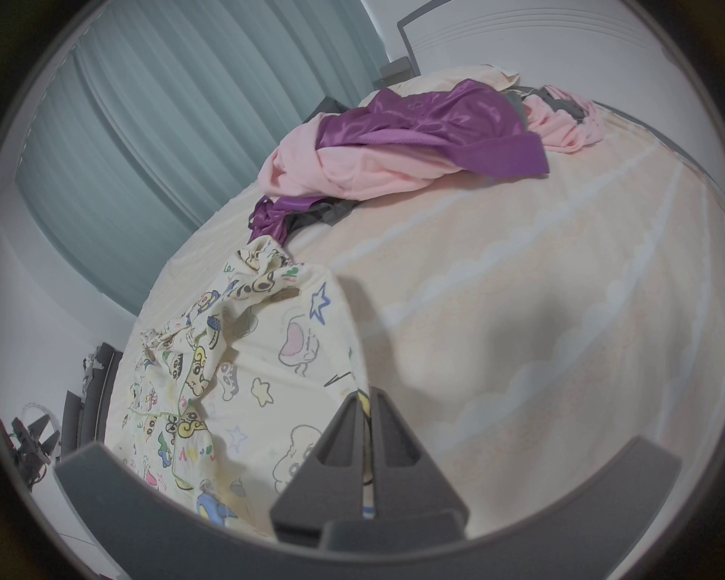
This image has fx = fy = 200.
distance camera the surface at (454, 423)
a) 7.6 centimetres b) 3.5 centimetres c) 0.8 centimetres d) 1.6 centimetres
a)
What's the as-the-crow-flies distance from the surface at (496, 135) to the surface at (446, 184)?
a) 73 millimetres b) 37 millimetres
a)
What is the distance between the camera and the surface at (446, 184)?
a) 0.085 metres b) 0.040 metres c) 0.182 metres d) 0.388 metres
c)
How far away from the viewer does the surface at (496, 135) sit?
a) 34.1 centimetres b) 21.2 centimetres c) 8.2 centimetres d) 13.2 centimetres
d)
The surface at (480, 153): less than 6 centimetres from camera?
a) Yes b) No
b)
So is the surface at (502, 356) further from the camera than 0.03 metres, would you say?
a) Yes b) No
a)
